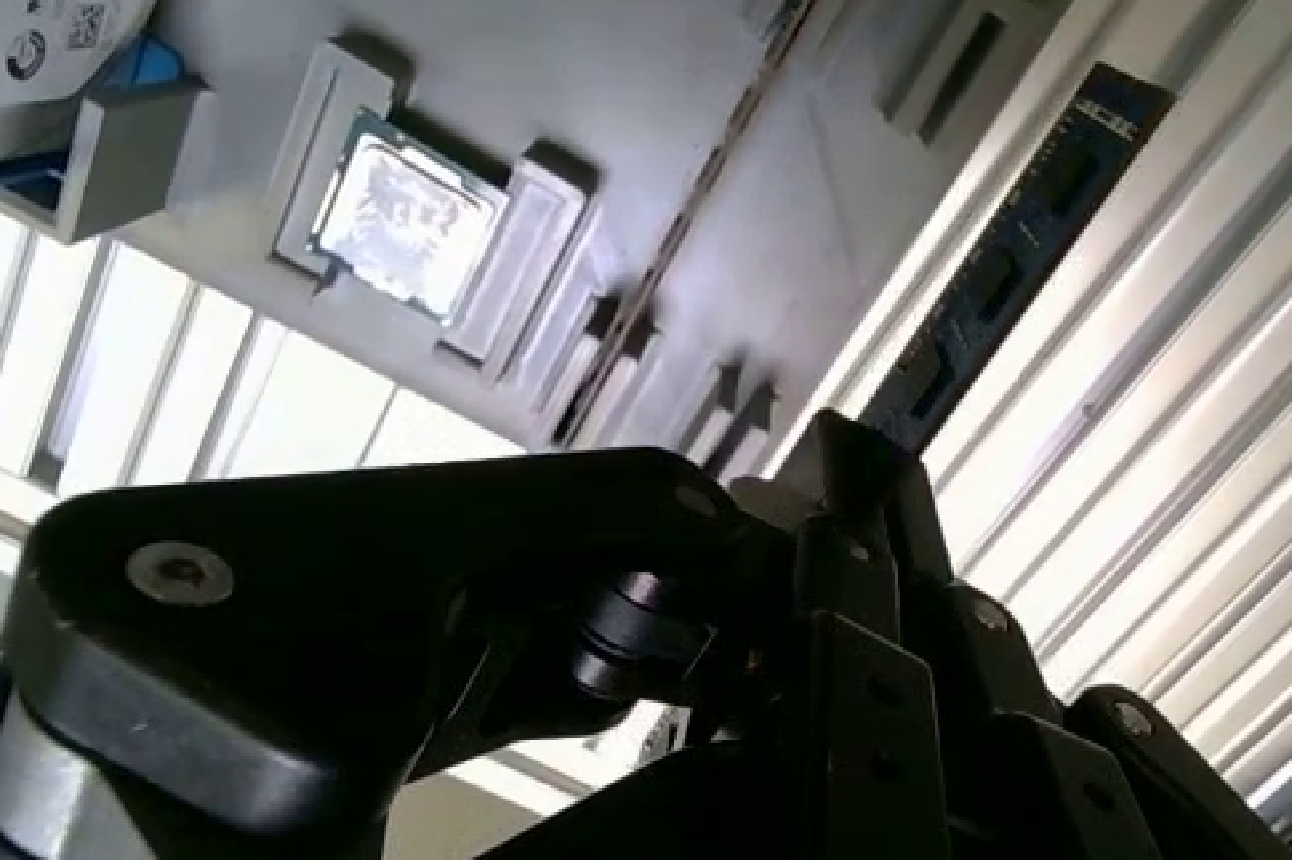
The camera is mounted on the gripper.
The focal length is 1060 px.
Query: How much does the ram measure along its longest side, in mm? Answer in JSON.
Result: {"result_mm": 57}
